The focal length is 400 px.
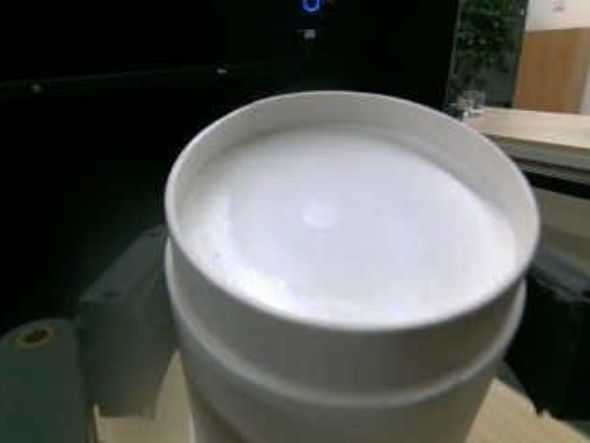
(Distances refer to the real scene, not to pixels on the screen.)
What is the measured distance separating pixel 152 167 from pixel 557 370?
1257 millimetres

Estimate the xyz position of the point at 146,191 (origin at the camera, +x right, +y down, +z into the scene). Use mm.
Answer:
(-457, -94, 1228)

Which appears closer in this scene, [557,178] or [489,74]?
[557,178]

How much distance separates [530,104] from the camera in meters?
3.65

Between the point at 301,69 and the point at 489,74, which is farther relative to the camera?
the point at 489,74

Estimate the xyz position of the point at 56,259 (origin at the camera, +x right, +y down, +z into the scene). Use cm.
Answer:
(-68.9, 10.9, 114.6)

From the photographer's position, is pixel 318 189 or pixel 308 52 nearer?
pixel 318 189

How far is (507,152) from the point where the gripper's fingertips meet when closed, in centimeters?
146.9

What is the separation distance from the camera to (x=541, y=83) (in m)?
3.54

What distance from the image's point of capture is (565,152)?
1.24 m

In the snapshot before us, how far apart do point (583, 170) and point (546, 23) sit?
323.4 centimetres

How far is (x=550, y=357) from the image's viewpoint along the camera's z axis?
73mm

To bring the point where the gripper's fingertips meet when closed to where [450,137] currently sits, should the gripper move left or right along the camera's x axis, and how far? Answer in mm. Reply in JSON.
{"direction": "right", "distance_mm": 27}

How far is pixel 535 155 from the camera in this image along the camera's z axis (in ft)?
4.28

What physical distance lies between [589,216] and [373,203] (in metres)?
1.52

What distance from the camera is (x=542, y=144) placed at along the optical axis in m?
1.30

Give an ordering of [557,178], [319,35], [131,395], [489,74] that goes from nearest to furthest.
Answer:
[131,395]
[557,178]
[319,35]
[489,74]

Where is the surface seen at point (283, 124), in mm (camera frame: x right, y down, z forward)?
(-3, -24, 98)

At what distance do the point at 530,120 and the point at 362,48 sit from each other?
824mm

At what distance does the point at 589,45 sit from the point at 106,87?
153.91 inches

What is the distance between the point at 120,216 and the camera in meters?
1.21

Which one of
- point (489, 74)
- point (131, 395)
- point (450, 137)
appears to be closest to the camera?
point (131, 395)

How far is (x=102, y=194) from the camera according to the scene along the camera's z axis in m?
1.17

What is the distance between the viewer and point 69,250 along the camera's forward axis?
3.803 ft

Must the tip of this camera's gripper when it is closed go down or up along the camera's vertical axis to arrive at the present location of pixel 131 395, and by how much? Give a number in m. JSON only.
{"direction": "down", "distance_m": 0.024}

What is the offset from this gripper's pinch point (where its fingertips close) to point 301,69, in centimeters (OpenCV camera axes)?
(1.4, -53.6, 127.9)

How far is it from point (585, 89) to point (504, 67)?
727mm
